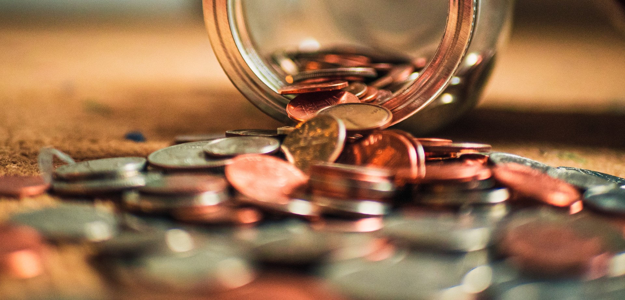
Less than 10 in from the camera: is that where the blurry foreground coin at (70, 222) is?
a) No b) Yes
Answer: b
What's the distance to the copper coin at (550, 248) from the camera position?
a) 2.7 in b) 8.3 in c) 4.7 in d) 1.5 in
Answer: c
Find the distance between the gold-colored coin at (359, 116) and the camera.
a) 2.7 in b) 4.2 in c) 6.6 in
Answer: c
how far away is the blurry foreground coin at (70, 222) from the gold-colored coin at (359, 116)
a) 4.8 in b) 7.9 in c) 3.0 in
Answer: c
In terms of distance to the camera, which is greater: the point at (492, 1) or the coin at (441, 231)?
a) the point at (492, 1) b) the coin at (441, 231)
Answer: a
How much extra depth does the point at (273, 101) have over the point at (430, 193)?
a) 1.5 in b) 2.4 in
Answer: b
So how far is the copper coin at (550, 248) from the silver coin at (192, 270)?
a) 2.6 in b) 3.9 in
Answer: a
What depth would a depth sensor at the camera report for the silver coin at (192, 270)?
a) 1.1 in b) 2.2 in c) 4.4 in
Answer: c
